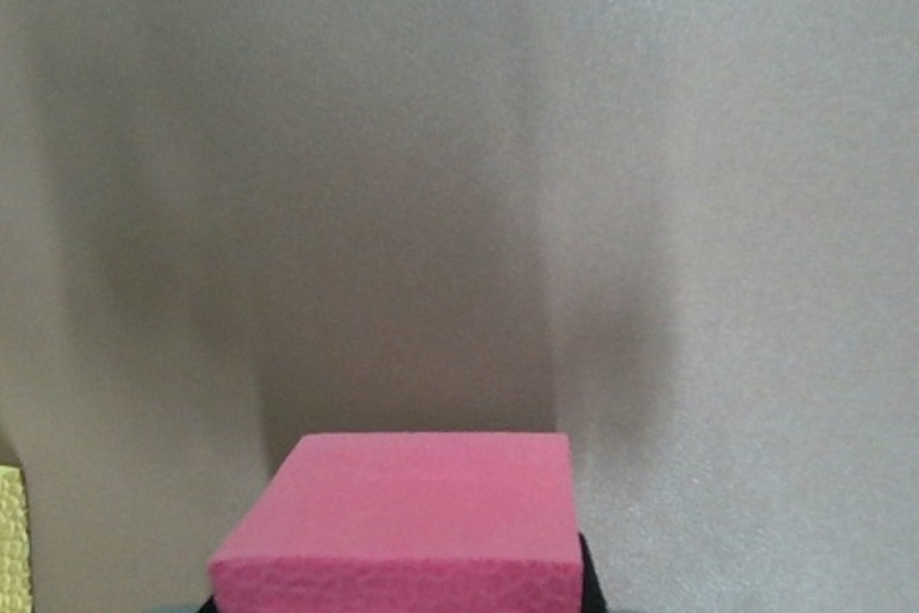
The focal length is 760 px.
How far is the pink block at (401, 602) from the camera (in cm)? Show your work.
Physical size ~ 5.5 cm
Opposite edges: (218, 602), (578, 602)
Size in the image = 578 - 218 = 360 px
Depth = focal length * physical size / size in the image = 760 * 5.5 / 360 = 11.6 cm
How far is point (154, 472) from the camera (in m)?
0.19
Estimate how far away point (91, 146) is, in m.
0.18
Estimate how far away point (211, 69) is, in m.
0.18
